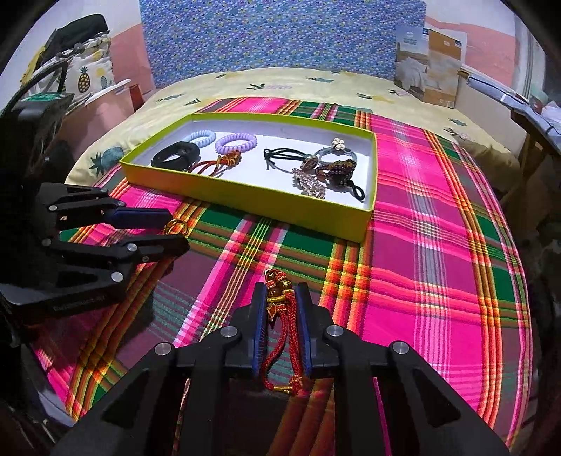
Need the farther of point (330,417) and point (321,239) from the camera. Return JSON.
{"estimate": "point (321,239)"}

checking depth order, the yellow-green tray at pixel (245,207) or point (211,360) nearer the camera? Return JSON.
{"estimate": "point (211,360)"}

What distance is the plaid cloth at pixel (438,246) from the camera at? Answer in cm. No need to be exact. Return JSON.
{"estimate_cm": 15}

I'm trying to tell which is farther from the camera, point (391,235) or point (409,86). Return JSON.
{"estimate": "point (409,86)"}

How far is point (188,205) from where the picture was taken? Answer in cm. No need to be exact. Return JSON.
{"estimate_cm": 19}

What depth does the camera see point (422,351) at? Answer in cm. No need to be exact. Return JSON.
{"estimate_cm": 10}

